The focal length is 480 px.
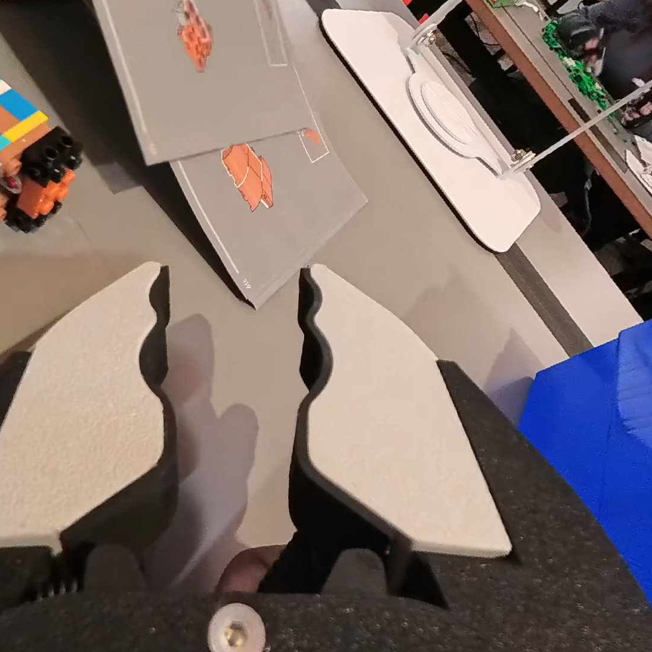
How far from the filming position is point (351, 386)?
0.090 metres

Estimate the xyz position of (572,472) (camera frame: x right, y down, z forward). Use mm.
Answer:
(98, 60, 229)

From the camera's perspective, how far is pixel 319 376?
0.098 meters

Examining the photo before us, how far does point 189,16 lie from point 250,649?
0.693 feet

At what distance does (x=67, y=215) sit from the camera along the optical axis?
15.5 centimetres

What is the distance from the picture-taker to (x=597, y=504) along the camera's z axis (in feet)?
0.665

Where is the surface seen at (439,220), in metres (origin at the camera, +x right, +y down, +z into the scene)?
(0.072, -0.073, 0.344)

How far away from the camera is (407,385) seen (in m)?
0.093

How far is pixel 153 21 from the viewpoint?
0.163 meters

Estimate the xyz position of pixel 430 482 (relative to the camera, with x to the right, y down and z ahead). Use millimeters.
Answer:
(14, 23, 76)

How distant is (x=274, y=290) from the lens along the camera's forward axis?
0.209 meters

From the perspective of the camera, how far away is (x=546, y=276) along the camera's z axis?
0.424 metres

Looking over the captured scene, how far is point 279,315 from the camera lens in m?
0.207
